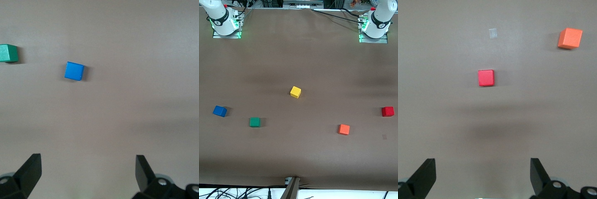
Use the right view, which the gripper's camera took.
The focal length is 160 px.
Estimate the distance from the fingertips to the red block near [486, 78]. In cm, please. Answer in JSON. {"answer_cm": 37.4}
